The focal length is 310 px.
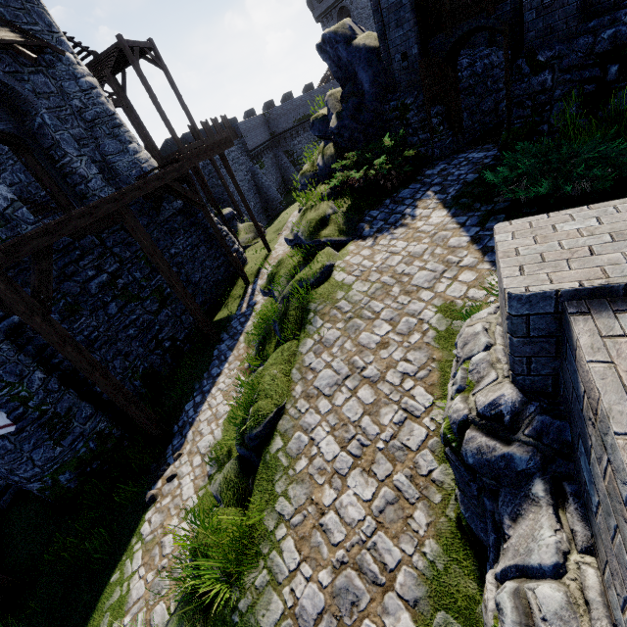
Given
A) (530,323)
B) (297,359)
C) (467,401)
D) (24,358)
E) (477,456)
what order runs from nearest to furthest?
(530,323), (477,456), (467,401), (297,359), (24,358)

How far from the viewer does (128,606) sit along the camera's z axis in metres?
5.53

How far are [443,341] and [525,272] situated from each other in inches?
132

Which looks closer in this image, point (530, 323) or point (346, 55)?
point (530, 323)

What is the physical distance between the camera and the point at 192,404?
376 inches

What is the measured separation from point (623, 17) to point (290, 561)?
10.6 metres

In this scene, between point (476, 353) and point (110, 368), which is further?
point (110, 368)

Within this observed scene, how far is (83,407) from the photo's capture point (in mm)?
8586

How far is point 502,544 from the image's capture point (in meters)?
2.27

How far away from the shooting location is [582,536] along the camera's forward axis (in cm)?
178

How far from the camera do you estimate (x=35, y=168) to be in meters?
11.0

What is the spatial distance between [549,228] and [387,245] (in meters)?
5.51

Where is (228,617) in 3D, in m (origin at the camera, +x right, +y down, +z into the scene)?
(-1.08, 3.89, 4.01)

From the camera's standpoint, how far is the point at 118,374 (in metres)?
9.98

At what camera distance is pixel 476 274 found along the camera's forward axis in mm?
5586

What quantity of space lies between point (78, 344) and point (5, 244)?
8.14 feet

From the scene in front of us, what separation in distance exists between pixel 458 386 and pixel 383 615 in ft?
9.07

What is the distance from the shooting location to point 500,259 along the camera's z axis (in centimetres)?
223

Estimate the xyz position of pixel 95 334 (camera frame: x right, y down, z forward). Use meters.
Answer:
(-6.81, 0.66, 9.80)

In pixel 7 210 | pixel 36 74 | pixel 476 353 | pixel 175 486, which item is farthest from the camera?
pixel 36 74

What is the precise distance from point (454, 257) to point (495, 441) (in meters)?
4.65

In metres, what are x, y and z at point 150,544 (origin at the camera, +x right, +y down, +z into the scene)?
(-3.29, 4.65, 6.32)

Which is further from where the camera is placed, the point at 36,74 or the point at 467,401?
the point at 36,74
